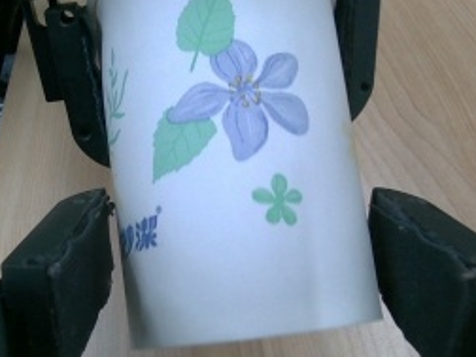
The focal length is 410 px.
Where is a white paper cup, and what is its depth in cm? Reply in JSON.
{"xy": [246, 238], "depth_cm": 6.8}
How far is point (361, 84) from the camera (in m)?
0.121
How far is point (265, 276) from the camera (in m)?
0.068
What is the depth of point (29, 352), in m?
0.068
